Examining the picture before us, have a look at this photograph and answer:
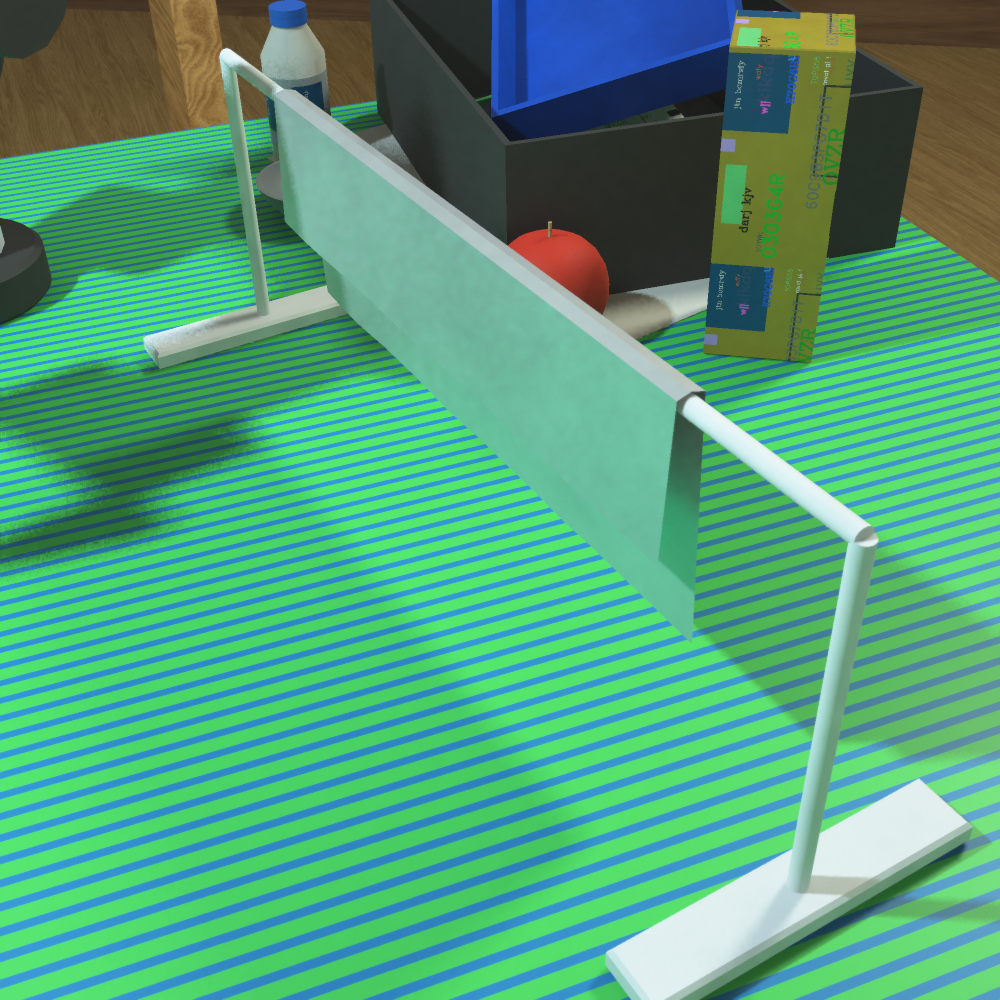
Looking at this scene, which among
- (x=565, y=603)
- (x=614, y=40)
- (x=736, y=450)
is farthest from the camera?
(x=614, y=40)

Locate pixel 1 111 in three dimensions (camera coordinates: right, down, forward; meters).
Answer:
(-1.234, -0.961, 3.232)

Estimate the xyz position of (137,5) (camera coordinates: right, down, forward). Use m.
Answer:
(-1.069, -1.459, 3.852)

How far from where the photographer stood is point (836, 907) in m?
0.502

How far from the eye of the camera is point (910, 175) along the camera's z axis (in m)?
2.820

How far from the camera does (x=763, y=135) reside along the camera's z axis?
755 mm

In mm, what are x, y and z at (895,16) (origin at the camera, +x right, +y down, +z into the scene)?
(1048, -1281, 3460)

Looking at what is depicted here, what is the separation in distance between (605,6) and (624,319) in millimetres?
278

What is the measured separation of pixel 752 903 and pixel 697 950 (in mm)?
31

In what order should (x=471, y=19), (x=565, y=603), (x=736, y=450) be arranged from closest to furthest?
1. (x=736, y=450)
2. (x=565, y=603)
3. (x=471, y=19)

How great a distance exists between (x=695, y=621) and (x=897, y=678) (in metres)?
0.099

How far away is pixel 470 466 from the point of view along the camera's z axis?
2.478 feet

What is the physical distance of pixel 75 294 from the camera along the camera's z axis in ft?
3.058

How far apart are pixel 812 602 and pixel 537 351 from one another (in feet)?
0.711

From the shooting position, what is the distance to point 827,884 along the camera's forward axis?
50.8 cm

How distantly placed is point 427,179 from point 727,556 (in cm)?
50.4

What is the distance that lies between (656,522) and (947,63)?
10.775 feet

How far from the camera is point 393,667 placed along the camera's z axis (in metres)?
0.625

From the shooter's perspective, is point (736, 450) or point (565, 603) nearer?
point (736, 450)

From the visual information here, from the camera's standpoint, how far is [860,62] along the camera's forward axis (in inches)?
37.53

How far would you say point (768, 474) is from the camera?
43.0cm

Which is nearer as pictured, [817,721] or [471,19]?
[817,721]

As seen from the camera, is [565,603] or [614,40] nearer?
[565,603]
